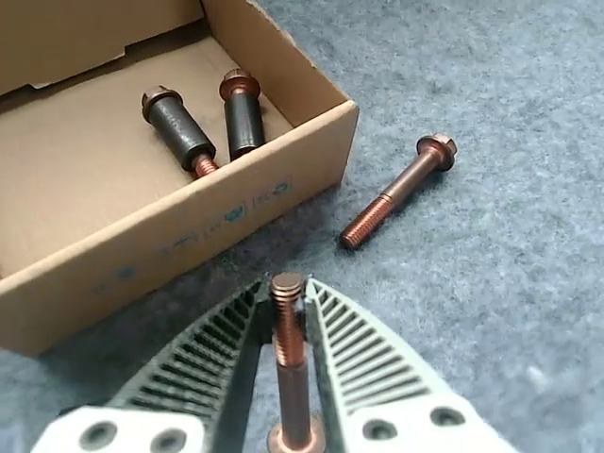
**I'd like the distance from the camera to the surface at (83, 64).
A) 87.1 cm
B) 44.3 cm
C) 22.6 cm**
C

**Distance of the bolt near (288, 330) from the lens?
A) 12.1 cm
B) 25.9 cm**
A

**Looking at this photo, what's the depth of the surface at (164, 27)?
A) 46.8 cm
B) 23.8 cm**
B

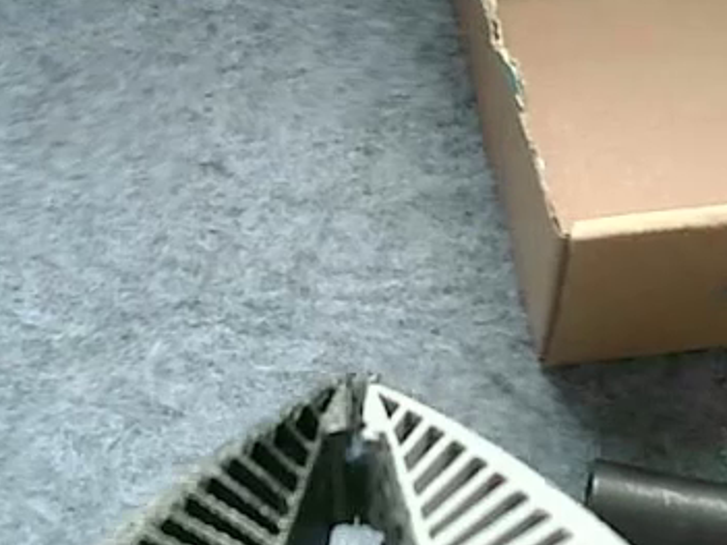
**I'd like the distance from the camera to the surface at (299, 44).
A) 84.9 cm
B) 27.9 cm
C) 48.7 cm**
B

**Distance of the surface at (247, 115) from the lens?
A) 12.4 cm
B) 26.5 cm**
B

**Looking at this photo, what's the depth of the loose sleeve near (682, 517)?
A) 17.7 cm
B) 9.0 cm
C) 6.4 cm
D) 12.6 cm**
A

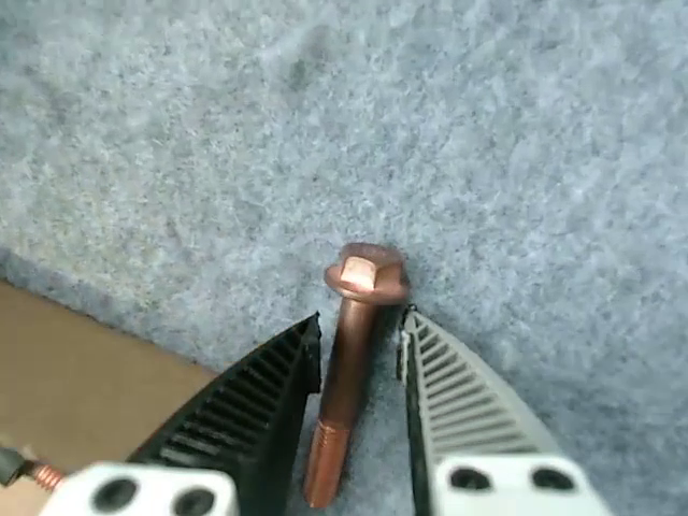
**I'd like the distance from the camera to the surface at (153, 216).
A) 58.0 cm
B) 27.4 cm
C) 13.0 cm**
C

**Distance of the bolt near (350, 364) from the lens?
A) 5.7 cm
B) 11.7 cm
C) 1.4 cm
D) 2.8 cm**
B

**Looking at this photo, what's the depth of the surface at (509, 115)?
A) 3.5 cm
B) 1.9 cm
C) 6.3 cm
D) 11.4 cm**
D

